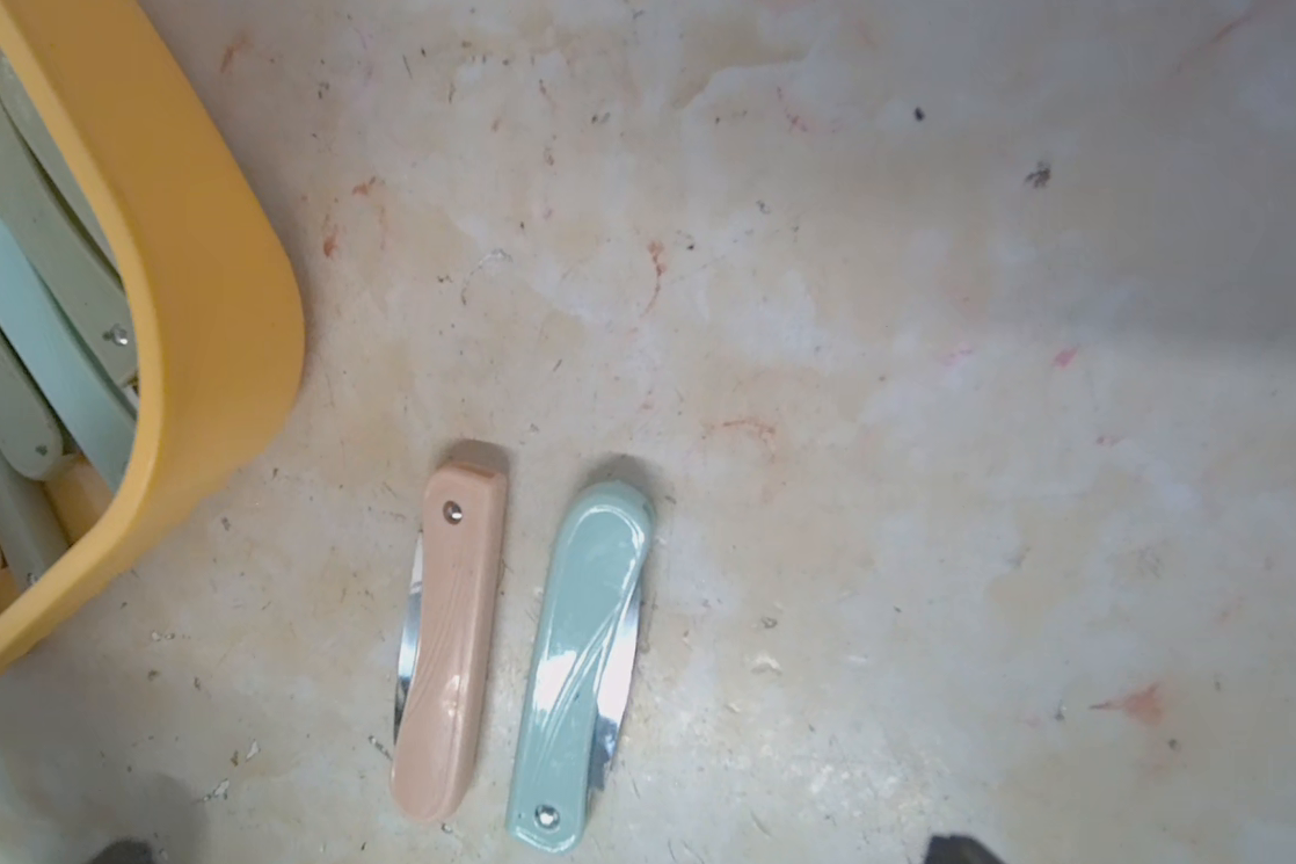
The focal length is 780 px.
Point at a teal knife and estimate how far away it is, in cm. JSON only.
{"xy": [588, 626], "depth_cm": 19.2}
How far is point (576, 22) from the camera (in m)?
0.18
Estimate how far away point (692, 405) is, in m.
0.18
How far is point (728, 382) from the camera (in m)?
0.18
